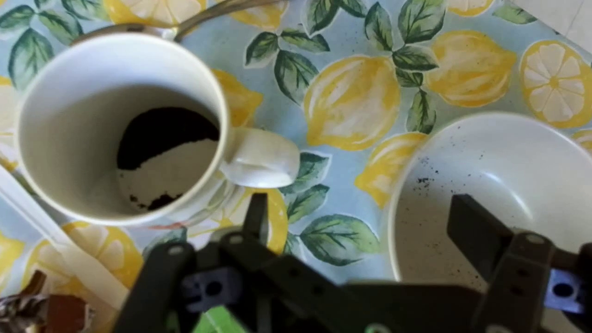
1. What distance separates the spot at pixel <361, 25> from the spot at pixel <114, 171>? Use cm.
Approximately 21.5 centimetres.
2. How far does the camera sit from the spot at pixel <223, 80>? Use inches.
Approximately 9.9 inches.
